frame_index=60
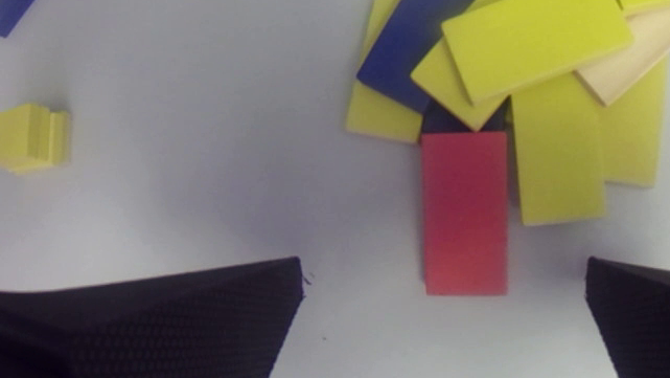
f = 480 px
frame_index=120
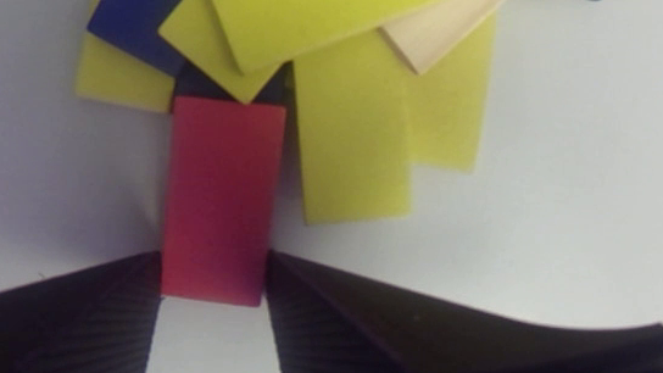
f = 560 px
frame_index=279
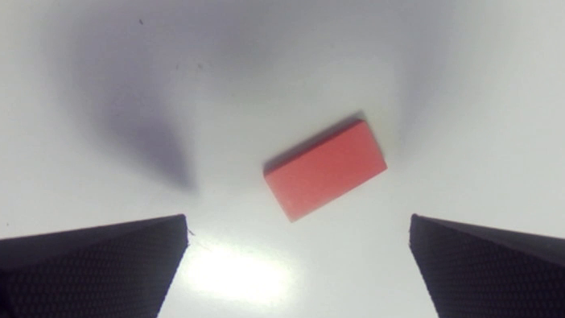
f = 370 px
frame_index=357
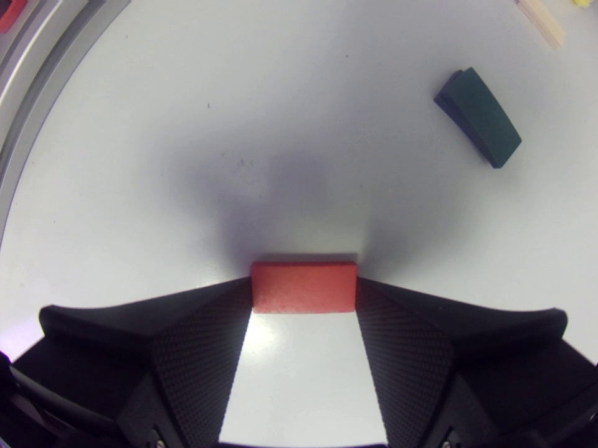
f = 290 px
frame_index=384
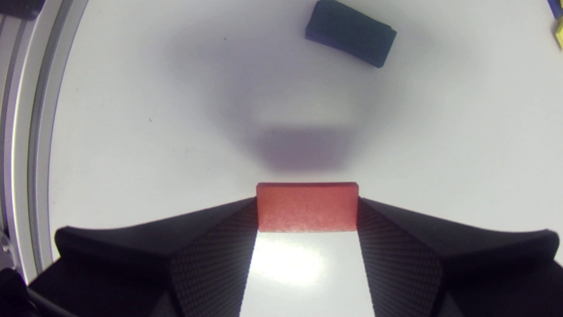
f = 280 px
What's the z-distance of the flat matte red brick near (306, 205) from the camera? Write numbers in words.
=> Fourteen centimetres.
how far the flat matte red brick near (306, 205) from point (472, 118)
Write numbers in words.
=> Eleven centimetres.
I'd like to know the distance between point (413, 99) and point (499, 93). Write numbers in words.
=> Seven centimetres.
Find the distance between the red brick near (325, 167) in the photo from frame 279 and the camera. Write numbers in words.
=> Thirteen centimetres.
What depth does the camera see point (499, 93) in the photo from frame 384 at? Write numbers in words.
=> Thirteen centimetres.
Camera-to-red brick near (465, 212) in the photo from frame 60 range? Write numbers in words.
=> Twelve centimetres.
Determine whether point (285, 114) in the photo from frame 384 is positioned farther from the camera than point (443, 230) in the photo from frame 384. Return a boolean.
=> True
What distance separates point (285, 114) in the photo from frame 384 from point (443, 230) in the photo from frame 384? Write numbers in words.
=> Nine centimetres.
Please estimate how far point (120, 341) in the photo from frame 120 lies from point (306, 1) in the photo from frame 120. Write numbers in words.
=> Seven centimetres.
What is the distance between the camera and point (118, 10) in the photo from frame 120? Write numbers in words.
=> Ten centimetres.
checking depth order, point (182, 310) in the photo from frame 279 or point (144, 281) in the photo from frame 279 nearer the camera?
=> Point (144, 281) in the photo from frame 279.
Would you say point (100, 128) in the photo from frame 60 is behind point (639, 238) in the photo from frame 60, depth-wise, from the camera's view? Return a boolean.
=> True
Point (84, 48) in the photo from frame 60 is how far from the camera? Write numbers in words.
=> Eighteen centimetres.
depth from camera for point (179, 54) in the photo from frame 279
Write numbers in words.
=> Twelve centimetres.
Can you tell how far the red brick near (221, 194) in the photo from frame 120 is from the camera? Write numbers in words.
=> Twelve centimetres.
